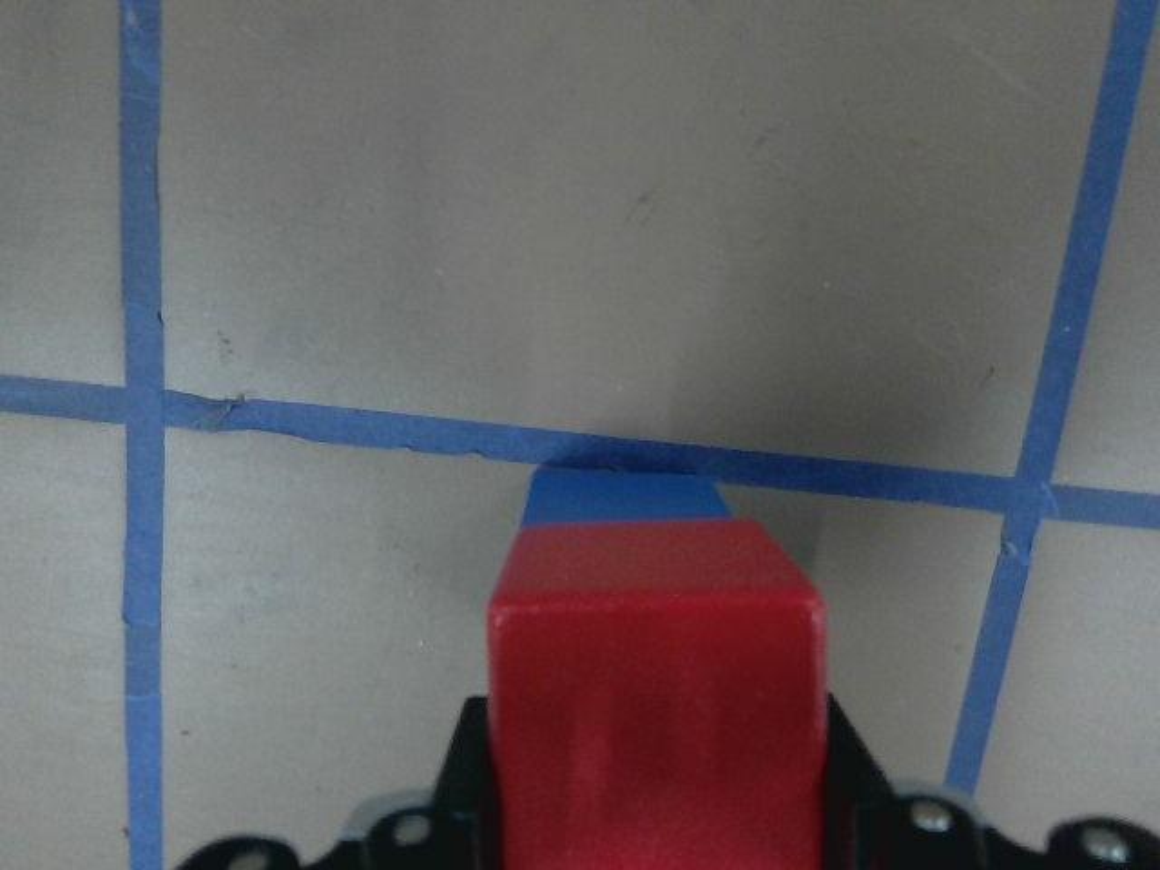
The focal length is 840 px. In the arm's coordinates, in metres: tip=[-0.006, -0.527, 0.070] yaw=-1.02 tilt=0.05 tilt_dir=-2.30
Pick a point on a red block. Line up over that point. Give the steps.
Red block: at (653, 687)
Going straight down, the gripper lands at: (645, 738)
Offset right in the picture ≈ -0.001 m
Offset up in the picture ≈ 0.022 m
Picture right, in the arm's axes = (cos(yaw), sin(yaw)) = (cos(-1.02), sin(-1.02)) = (0.523, -0.852)
Picture up, in the arm's axes = (-sin(yaw), cos(yaw)) = (0.852, 0.523)
Move = offset right · picture right + offset up · picture up = -0.001 · (0.523, -0.852) + 0.022 · (0.852, 0.523) = (0.018, 0.012) m
Goal = tip + move = (-0.006, -0.527) + (0.018, 0.012) = (0.012, -0.515) m
Length of the move = √(0.018² + 0.012²) = 0.022 m
Lined up before the move (within 0.02 m)? 0.022 ≥ 0.02, so no
